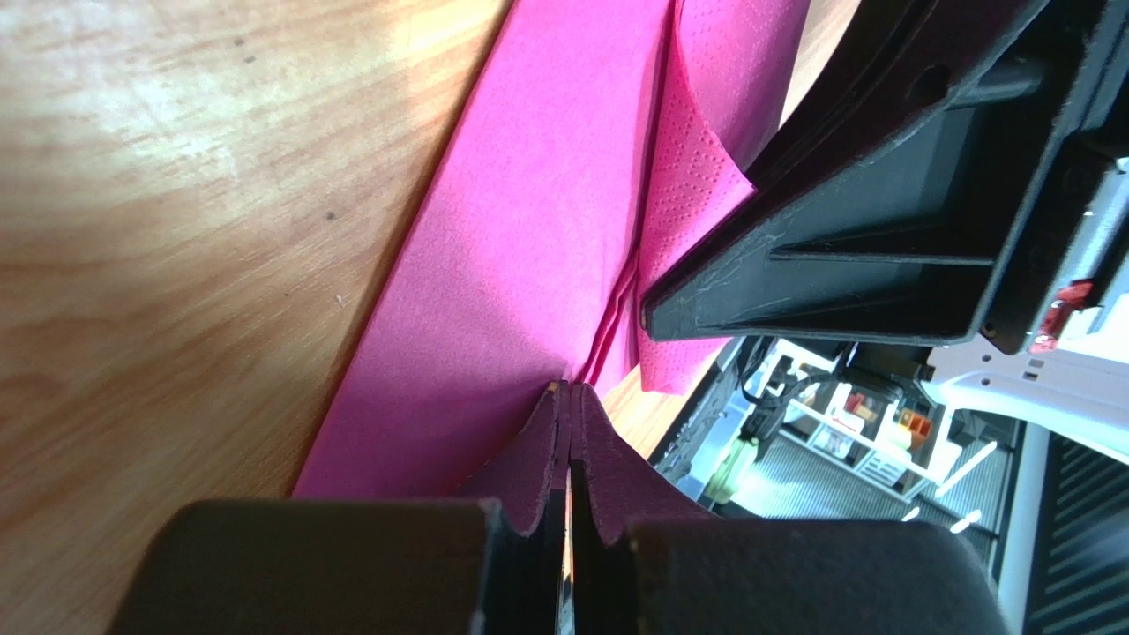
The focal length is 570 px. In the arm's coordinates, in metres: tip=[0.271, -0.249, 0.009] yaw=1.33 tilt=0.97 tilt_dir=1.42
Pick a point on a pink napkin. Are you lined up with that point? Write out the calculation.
Pink napkin: at (527, 265)
Going straight down, the gripper lands at: (567, 394)
Error right in the image: about -0.013 m
Error up in the image: about 0.053 m
Image right, in the arm's axes = (cos(yaw), sin(yaw)) = (cos(1.33), sin(1.33)) = (0.238, 0.971)
Image up, in the arm's axes = (-sin(yaw), cos(yaw)) = (-0.971, 0.238)
Move = error right * image right + error up * image up = -0.013 * (0.238, 0.971) + 0.053 * (-0.971, 0.238) = (-0.055, 0.000) m
New position = tip + move = (0.271, -0.249) + (-0.055, 0.000) = (0.216, -0.249) m
Length of the move = sqrt((-0.055)^2 + 0.000^2) = 0.055 m
Lined up (within 0.02 m)? 0.055 >= 0.02, so no
